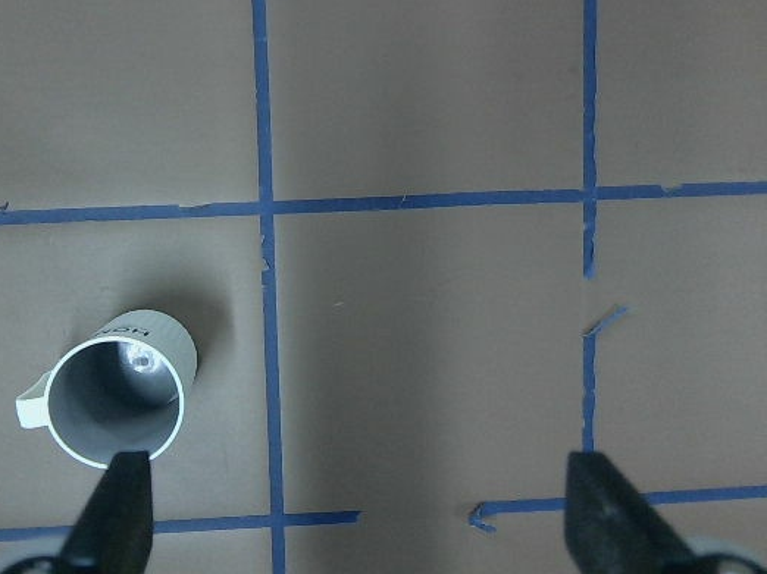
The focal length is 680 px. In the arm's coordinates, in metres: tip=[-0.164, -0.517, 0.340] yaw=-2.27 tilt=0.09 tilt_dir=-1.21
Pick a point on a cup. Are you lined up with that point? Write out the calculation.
Cup: at (112, 397)
Going straight down, the gripper lands at: (300, 287)
Gap right in the image ≈ -0.140 m
Gap up in the image ≈ -0.077 m
Image right, in the arm's axes = (cos(yaw), sin(yaw)) = (cos(-2.27), sin(-2.27)) = (-0.644, -0.765)
Image up, in the arm's axes = (-sin(yaw), cos(yaw)) = (0.765, -0.644)
Move = gap right · image right + gap up · image up = -0.140 · (-0.644, -0.765) + (-0.077) · (0.765, -0.644) = (0.031, 0.157) m
Target = tip + move = (-0.164, -0.517) + (0.031, 0.157) = (-0.133, -0.360) m
Length of the move = √(0.031² + 0.157²) = 0.160 m
Lined up (within 0.02 m)? 0.160 ≥ 0.02, so no
